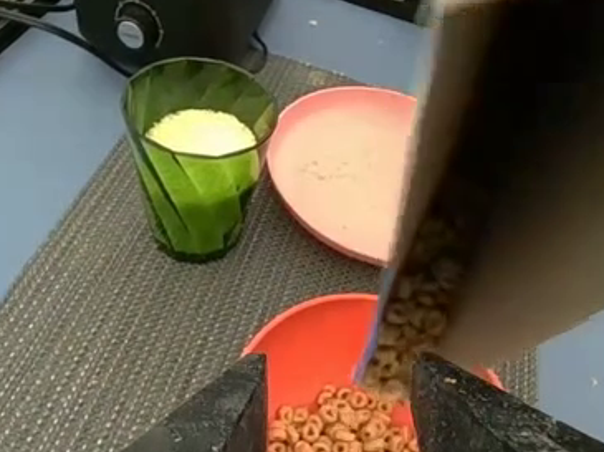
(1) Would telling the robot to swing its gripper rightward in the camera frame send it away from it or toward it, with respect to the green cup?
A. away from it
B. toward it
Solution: A.
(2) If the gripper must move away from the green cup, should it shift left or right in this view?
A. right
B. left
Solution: A.
